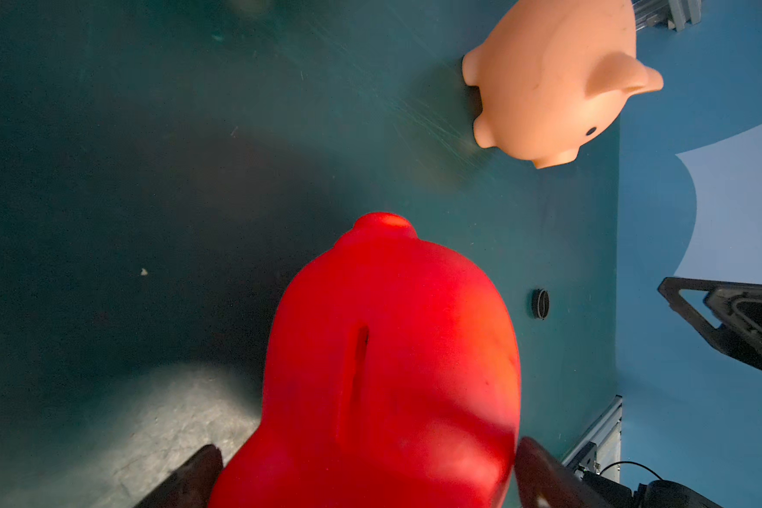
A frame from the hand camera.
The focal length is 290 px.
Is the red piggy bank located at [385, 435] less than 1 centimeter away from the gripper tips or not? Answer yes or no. No.
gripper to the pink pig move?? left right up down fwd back 12.6 centimeters to the right, 11.0 centimeters up, 16.4 centimeters forward.
